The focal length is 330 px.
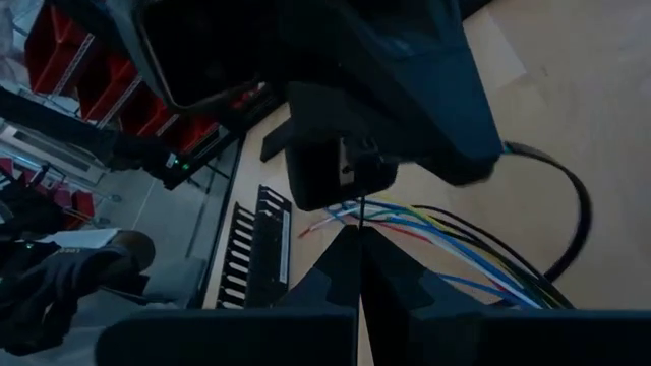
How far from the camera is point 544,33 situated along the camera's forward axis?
270mm

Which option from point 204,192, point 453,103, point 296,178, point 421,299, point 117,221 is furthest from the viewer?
point 117,221

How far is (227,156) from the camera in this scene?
2.080 ft

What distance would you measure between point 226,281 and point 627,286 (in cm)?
30.4

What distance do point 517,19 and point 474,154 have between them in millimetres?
294

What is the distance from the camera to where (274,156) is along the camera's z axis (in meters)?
0.492

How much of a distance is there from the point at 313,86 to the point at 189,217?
267.3 centimetres

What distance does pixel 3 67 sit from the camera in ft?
6.225

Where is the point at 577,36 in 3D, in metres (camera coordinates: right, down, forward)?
(0.190, -0.113, 0.248)

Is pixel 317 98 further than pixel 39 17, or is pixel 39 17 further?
pixel 39 17

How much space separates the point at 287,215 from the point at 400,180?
14.3cm

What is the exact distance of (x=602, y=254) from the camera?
0.174m

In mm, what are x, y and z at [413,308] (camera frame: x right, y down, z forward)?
(15, 22, 58)

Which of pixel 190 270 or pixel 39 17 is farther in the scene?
pixel 39 17

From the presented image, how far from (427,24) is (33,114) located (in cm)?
76.2

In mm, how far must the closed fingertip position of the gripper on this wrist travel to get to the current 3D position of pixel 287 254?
250

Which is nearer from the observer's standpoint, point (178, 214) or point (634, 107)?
point (634, 107)

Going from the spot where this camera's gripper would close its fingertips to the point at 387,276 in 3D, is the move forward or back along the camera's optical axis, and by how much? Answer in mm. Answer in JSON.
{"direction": "back", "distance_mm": 38}

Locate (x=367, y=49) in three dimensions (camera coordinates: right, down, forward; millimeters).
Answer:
(12, -39, 94)

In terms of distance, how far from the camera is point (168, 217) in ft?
9.359

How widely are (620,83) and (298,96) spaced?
21.7 centimetres

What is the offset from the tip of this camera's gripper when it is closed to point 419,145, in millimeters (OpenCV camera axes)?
(14, -29, -20)

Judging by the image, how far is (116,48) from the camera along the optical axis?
490mm

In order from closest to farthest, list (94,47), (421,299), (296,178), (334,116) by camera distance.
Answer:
(421,299)
(334,116)
(296,178)
(94,47)

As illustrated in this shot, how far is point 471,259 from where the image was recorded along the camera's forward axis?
0.723 ft

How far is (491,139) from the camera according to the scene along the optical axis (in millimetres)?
82

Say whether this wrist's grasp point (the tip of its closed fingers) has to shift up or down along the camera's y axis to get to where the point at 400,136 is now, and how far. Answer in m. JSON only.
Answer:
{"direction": "up", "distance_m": 0.032}
